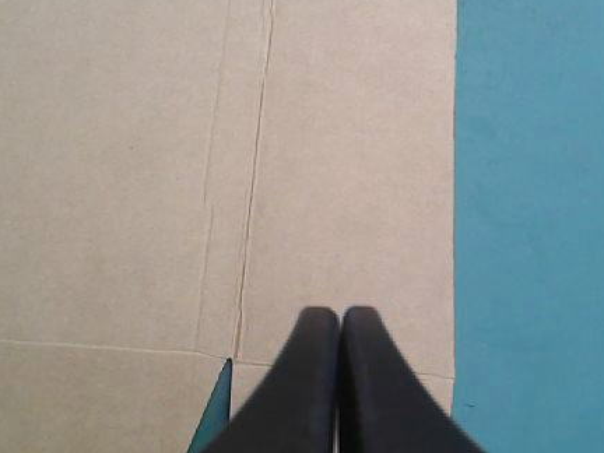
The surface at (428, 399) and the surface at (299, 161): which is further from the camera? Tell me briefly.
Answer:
The surface at (299, 161) is deeper.
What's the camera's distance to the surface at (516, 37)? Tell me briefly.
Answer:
Its depth is about 14.3 inches.
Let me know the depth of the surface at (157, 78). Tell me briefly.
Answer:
The surface at (157, 78) sits about 12.8 inches away.
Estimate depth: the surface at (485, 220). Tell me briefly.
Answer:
13.2 inches.
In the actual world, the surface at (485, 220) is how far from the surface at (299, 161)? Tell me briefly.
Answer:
~3.8 inches
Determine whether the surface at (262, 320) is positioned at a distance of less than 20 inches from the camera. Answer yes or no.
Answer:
Yes.
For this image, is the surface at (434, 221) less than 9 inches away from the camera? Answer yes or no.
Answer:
No.
